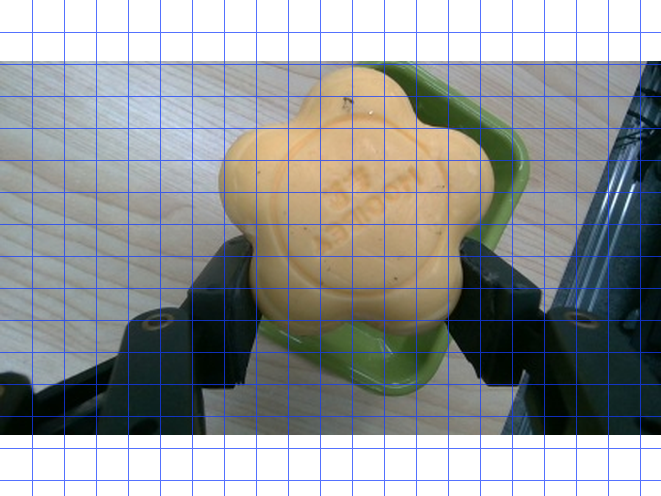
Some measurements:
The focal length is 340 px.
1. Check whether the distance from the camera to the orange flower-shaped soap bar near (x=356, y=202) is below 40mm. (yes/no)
No.
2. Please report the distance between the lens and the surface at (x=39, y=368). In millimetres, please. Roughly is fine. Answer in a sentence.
From where the picture was taken, the surface at (x=39, y=368) is about 151mm away.
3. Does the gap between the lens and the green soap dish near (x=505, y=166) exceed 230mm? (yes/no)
No.
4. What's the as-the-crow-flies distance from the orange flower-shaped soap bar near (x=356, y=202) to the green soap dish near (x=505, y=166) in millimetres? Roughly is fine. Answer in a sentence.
The orange flower-shaped soap bar near (x=356, y=202) and the green soap dish near (x=505, y=166) sit about 120mm from each other.
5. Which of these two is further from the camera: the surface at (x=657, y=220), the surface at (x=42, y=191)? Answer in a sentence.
Comparing the surface at (x=657, y=220) with the surface at (x=42, y=191), the object at greater depth is the surface at (x=657, y=220).
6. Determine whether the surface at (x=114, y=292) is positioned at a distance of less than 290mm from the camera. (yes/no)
Yes.
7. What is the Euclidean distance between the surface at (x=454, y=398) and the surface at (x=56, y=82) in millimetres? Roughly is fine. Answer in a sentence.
Measured point to point, the surface at (x=454, y=398) and the surface at (x=56, y=82) are 250mm apart.
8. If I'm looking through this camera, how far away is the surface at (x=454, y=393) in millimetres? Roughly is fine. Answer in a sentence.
The distance from the camera to the surface at (x=454, y=393) comes out to 179mm.
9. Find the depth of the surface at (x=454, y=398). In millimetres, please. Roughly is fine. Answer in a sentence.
The surface at (x=454, y=398) is at a depth of 179mm.
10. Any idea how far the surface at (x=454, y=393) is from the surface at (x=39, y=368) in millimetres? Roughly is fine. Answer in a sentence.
As the crow flies, the surface at (x=454, y=393) to the surface at (x=39, y=368) is 200mm.
